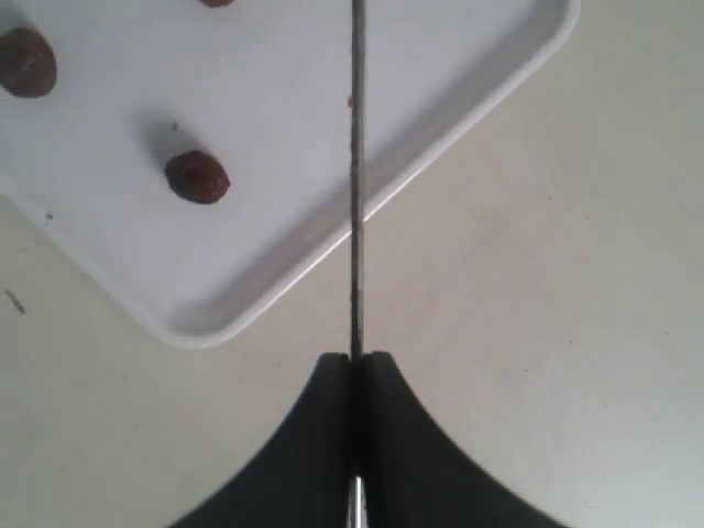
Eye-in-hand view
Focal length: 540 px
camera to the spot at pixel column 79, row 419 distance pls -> 274 mm
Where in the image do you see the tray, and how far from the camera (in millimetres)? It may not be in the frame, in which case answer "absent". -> column 440, row 66, 251 mm
